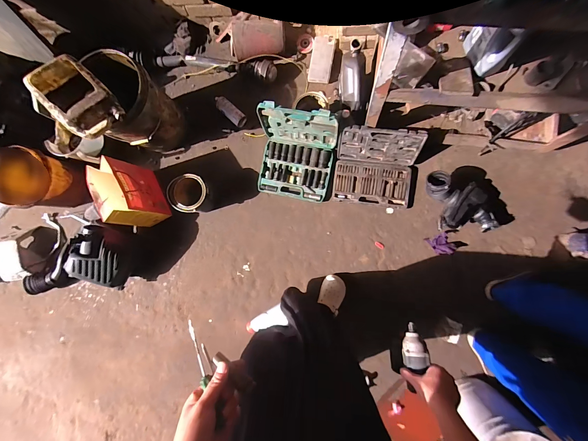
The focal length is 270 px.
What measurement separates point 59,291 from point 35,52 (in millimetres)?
1123

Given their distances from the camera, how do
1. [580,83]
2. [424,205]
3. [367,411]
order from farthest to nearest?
[424,205], [580,83], [367,411]

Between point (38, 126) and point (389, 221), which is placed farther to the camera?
point (38, 126)

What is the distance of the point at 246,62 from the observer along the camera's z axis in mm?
1259

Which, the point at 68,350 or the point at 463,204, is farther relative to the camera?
the point at 68,350

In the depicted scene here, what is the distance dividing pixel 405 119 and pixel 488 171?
1.358ft

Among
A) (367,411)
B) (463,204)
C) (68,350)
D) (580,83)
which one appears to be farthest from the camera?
(68,350)

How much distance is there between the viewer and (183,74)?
135.4 cm

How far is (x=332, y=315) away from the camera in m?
1.125

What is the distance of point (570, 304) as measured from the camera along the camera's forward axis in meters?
0.851

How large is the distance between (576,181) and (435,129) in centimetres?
60.9

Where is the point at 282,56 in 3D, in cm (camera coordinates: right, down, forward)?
(-5.5, -77.9, 128.1)

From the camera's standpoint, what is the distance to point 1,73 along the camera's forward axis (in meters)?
1.132

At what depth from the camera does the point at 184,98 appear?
1357mm

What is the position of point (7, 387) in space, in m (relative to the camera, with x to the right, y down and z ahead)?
(-1.446, 0.843, 1.359)

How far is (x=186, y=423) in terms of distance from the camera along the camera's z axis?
1.104 ft

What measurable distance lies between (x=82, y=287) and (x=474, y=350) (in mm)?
1837

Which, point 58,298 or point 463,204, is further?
point 58,298

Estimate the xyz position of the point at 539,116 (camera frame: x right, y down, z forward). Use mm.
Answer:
(977, -414, 1071)

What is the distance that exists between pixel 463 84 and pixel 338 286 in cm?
83.3

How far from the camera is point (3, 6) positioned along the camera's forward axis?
3.318ft

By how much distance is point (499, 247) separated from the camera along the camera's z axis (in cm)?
112.9

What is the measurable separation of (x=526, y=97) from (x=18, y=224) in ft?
7.132
